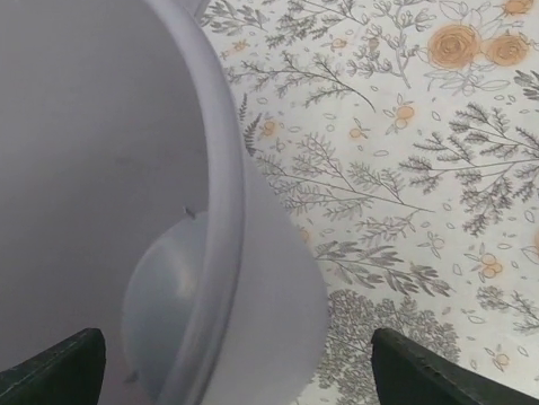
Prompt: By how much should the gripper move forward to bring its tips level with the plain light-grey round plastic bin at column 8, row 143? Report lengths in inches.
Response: approximately 6.2 inches

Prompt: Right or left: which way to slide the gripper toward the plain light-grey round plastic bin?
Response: left

